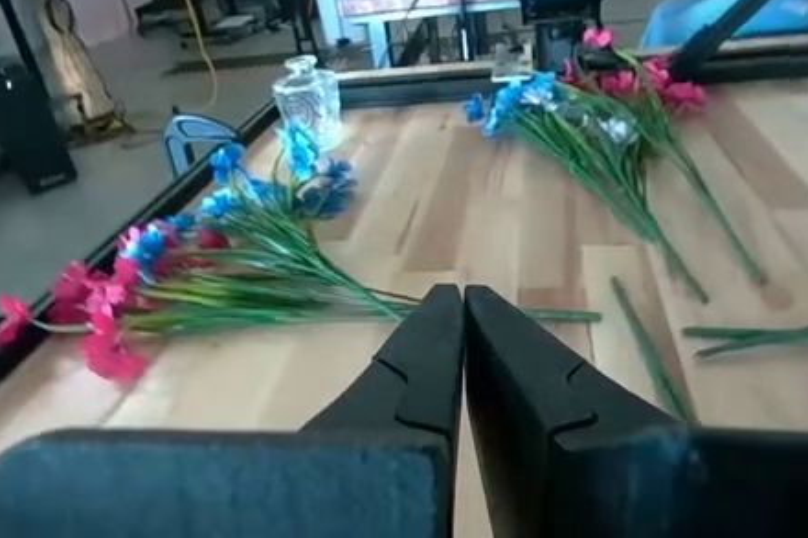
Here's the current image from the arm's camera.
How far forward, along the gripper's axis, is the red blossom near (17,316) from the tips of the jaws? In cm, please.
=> 25.7 cm
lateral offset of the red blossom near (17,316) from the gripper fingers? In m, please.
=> 0.281 m left
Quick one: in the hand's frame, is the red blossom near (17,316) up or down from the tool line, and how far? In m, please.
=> 0.149 m down
